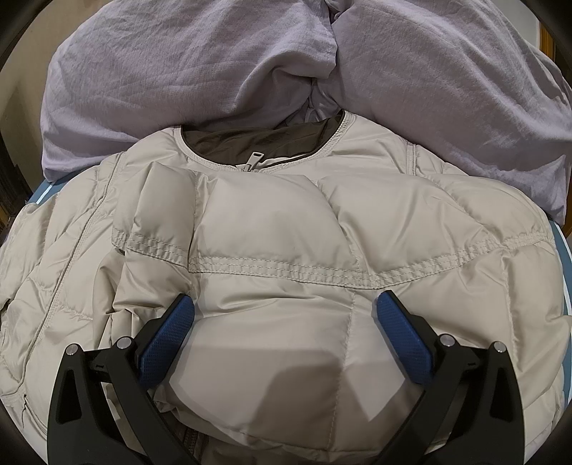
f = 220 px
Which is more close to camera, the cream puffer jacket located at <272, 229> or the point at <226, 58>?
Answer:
cream puffer jacket located at <272, 229>
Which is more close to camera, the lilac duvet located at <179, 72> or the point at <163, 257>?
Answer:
point at <163, 257>
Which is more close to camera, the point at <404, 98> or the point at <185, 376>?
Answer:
point at <185, 376>
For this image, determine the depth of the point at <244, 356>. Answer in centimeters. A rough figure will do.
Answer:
8
